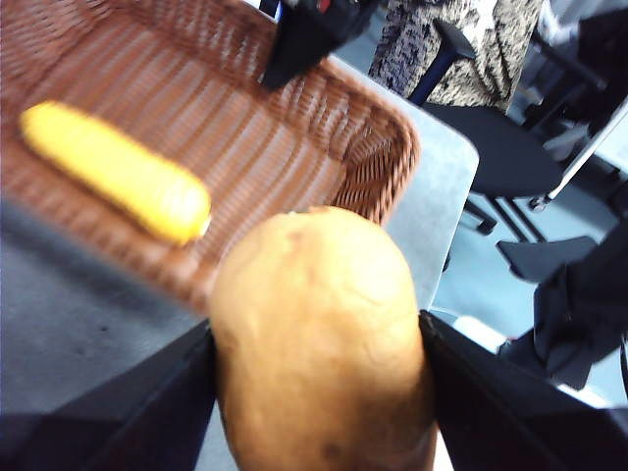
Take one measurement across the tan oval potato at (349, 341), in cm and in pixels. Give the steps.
Real size ~ 4.8 cm
Opposite edges: (219, 359), (420, 332)
Apparent size = sqrt((420 - 219)**2 + (359 - 332)**2) = 203 px
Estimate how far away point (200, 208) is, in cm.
32.6
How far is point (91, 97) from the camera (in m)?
0.374
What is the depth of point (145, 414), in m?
0.083
